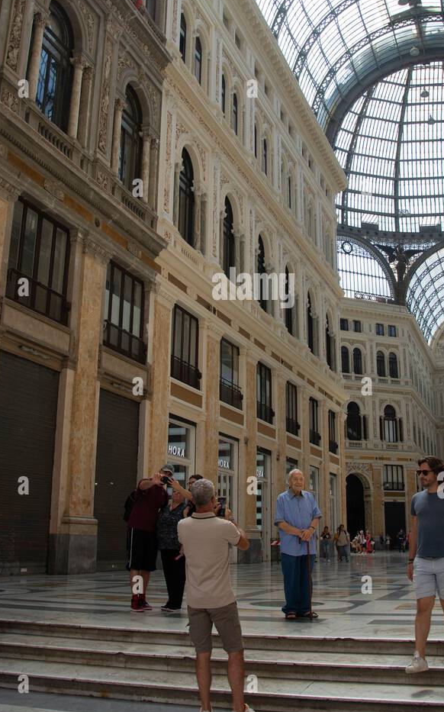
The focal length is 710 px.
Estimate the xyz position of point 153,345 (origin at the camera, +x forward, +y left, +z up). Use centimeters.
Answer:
(1802, 171, 28)

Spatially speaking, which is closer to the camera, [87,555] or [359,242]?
[87,555]

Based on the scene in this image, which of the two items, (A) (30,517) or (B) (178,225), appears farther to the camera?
(B) (178,225)

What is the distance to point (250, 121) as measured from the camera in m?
26.4

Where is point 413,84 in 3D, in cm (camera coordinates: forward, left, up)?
(5643, -1560, 2218)

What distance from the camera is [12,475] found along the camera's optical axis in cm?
1302

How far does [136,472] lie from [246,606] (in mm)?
8346

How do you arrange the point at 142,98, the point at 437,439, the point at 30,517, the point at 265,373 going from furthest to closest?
the point at 437,439 > the point at 265,373 > the point at 142,98 > the point at 30,517

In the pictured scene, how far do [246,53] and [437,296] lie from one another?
51.8m

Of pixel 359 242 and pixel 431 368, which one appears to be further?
pixel 431 368

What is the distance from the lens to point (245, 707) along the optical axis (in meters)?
4.54

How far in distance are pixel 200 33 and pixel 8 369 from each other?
14858 mm

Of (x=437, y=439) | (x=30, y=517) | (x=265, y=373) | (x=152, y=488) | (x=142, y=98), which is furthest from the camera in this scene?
(x=437, y=439)

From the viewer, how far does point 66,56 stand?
52.1 ft

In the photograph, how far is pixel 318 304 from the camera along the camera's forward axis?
34.2 m

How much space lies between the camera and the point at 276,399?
88.7 ft

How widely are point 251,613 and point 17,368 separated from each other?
23.4ft

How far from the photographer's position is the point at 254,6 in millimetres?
26434

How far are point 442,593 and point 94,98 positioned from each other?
14115 mm

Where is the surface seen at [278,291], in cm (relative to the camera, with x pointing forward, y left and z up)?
(2823, -228, 260)

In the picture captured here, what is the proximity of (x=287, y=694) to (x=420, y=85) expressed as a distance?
59.2m

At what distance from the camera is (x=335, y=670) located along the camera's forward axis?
533cm

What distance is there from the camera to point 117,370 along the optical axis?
16.3 m
